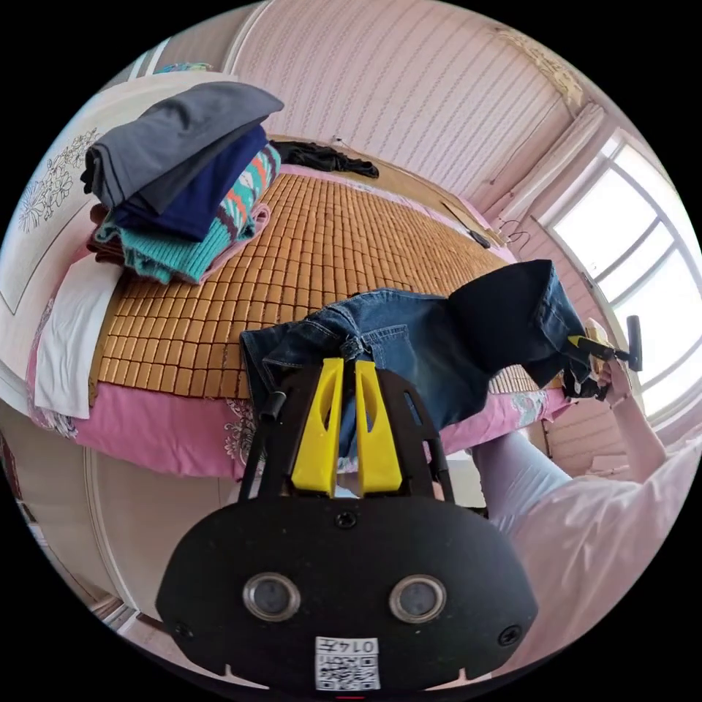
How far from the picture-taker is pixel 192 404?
244 millimetres

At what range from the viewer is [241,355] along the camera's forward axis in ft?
0.95

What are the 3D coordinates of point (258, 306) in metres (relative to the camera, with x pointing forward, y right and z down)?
(0.337, -0.171, -0.093)

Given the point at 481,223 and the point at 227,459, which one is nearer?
the point at 227,459

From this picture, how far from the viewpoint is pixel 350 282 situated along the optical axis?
1.450ft

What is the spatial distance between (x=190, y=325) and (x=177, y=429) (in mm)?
171

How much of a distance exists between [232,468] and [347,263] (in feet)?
1.58

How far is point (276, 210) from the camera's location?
19.06 inches

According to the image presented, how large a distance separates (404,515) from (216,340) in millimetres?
348

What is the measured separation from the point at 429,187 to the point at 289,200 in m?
1.54

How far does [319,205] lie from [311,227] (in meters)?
0.17

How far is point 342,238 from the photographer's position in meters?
0.52

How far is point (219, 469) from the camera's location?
0.24 meters

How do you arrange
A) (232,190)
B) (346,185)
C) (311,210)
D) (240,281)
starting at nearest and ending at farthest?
(232,190) < (240,281) < (311,210) < (346,185)

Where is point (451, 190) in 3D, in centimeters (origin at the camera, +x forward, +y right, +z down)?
(169.3, 109.3, -189.2)

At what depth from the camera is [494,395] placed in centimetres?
47.5

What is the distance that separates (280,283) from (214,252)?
14.1 centimetres

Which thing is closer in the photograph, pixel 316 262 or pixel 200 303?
pixel 200 303

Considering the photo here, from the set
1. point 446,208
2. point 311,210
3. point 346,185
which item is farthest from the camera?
point 446,208

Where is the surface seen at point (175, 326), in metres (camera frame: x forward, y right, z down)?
(0.273, -0.308, -0.056)

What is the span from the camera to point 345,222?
56.3 cm

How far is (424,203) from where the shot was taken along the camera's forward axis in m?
1.01

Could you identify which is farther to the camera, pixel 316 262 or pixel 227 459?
pixel 316 262
